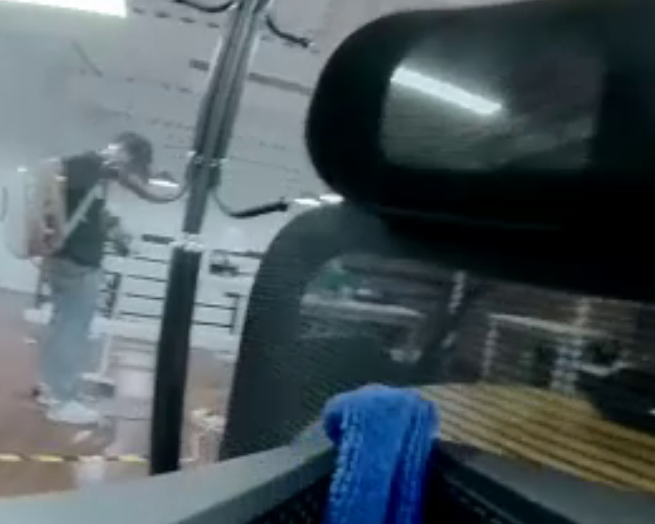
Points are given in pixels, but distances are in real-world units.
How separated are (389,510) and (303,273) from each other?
238 millimetres

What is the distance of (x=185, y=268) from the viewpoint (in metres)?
0.539

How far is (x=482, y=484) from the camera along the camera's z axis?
0.240 ft

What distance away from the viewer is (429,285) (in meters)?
0.211

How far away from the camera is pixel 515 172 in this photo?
5.91 inches

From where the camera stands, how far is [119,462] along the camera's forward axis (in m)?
1.554

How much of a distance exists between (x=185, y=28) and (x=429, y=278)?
4.189m

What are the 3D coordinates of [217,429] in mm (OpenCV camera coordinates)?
(-627, 931, 2038)

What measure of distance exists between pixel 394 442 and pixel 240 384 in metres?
0.265

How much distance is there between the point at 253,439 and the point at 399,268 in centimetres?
18.9

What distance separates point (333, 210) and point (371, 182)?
0.071 meters

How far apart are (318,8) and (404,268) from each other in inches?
134.16

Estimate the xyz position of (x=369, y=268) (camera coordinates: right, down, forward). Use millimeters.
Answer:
(28, 4, 256)

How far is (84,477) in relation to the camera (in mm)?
1382

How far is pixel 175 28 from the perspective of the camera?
3.396m

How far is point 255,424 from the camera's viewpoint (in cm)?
30.2

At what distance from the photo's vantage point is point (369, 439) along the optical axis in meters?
0.088

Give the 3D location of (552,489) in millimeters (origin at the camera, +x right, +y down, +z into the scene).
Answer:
(45, 48, 63)
